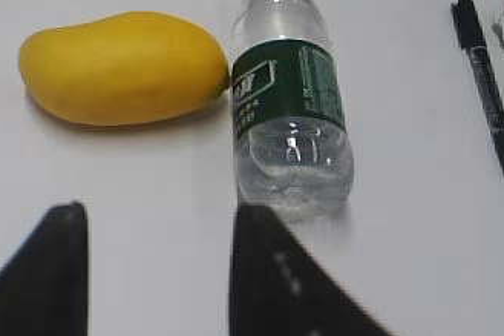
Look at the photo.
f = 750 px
Query: Relative to my fingertips, how far to the side is the bottle located at x=293, y=157?
1) 7.0 cm to the left 2) 7.0 cm to the right
Result: 2)
Query: State whether the pen located at x=464, y=11 appears left or right of the gripper.
1) right 2) left
Result: 1)
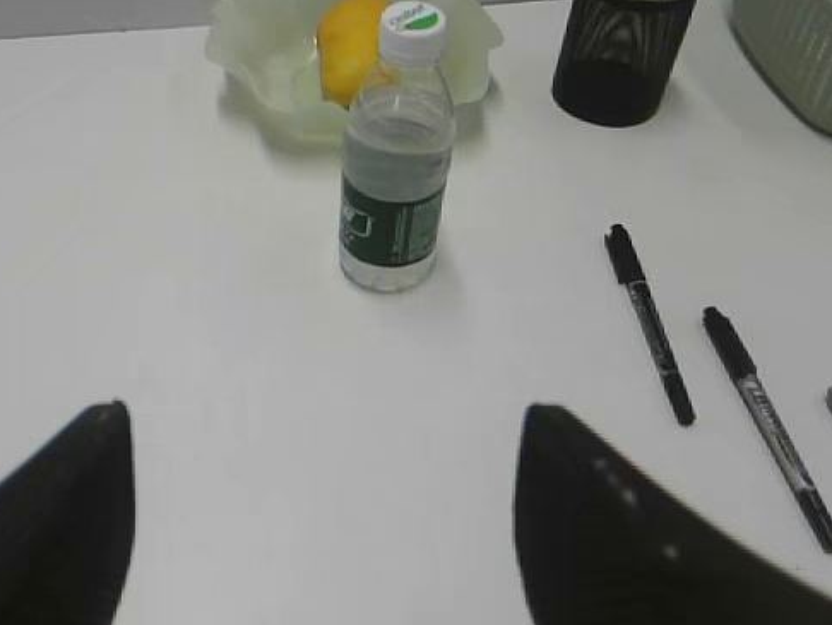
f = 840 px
Query: Relative to my fingertips, how far to the side is the bottle located at x=399, y=136?
1) 4.4 cm to the left 2) 4.4 cm to the right
Result: 2)
Query: State whether the pen located at x=738, y=363 appears left or right of the gripper.
1) right 2) left
Result: 1)
